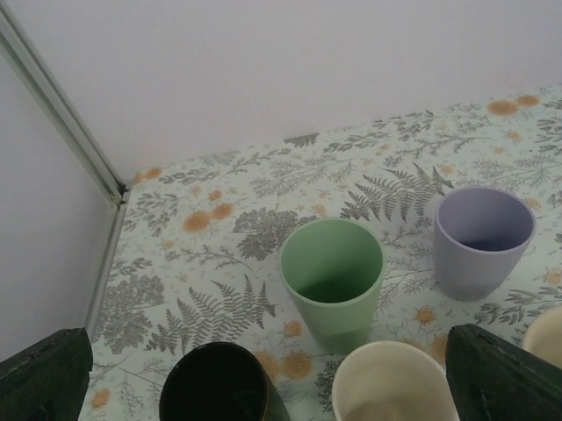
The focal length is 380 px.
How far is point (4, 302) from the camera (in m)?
0.41
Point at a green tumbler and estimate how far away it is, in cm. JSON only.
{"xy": [333, 259], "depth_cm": 35.9}
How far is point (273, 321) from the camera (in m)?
0.42
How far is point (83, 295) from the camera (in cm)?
53.7
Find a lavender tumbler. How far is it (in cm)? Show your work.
Location: (486, 223)
Edge pixels: (484, 187), (484, 296)
Size in the image = 296 - 187 = 109 px
Real size ~ 10.8 cm
Depth = focal length * real size / size in the image = 380 * 10.8 / 109 = 37.7 cm
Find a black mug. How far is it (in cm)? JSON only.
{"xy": [219, 388], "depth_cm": 33.7}
